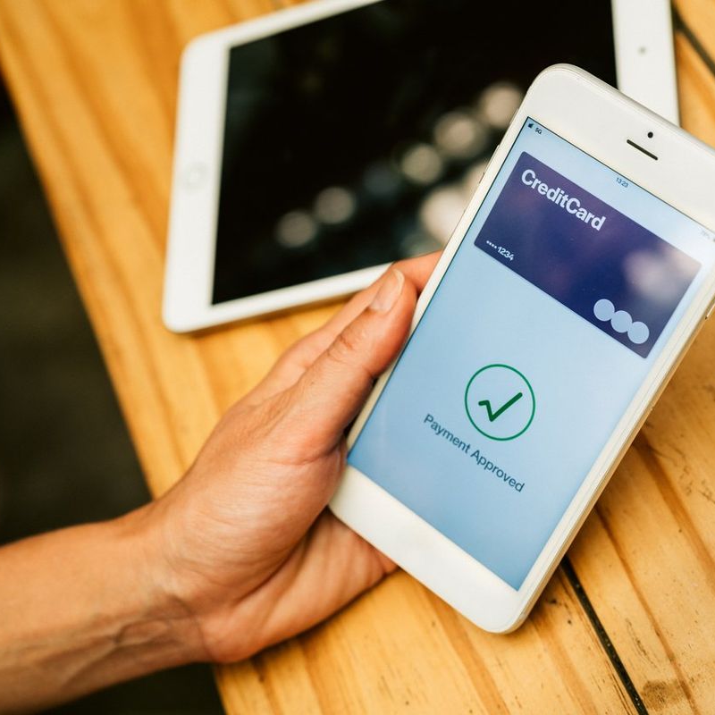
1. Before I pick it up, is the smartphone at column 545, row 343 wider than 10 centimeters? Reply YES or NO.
NO
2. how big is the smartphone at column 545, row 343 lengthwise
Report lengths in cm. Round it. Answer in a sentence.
The overall length of the smartphone at column 545, row 343 works out to 16 centimeters.
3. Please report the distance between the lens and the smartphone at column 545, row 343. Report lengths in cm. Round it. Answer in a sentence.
Relative to the camera, the smartphone at column 545, row 343 sits at a depth of 29 centimeters.
